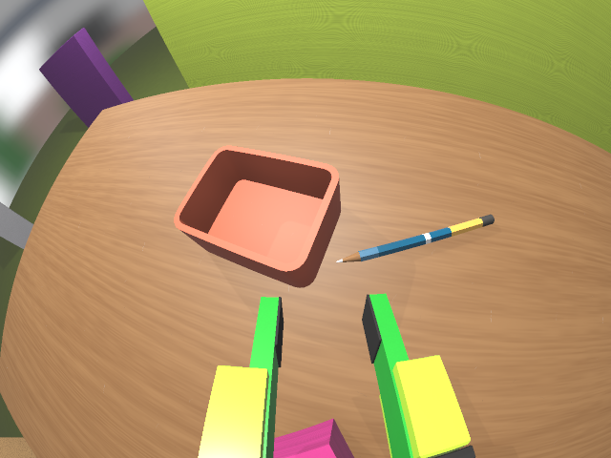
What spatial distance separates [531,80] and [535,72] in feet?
0.090

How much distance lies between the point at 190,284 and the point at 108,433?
0.194 meters

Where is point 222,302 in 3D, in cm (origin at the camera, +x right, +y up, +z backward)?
(-6.4, -5.8, -18.7)

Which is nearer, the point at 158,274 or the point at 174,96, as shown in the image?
the point at 158,274

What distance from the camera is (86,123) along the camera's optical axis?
172.3 centimetres

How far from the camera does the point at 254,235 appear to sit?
20.5cm

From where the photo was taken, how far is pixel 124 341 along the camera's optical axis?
7.16 inches

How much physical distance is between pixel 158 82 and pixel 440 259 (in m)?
2.735

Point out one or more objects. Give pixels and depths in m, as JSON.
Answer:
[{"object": "pencil", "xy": [418, 239], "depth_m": 0.177}, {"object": "tray", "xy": [263, 212], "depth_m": 0.212}]

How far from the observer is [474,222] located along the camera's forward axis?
0.175 m

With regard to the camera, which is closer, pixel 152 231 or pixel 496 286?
pixel 496 286

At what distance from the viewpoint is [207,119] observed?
0.952 feet

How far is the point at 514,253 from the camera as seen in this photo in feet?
0.540

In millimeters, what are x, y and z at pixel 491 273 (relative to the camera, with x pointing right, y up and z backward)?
(146, -35, -163)

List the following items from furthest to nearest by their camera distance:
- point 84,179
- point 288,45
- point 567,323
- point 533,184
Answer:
point 288,45, point 84,179, point 533,184, point 567,323

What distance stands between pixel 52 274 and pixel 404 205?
44.9 cm

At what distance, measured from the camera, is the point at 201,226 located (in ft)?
0.662

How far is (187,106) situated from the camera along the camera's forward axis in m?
0.317
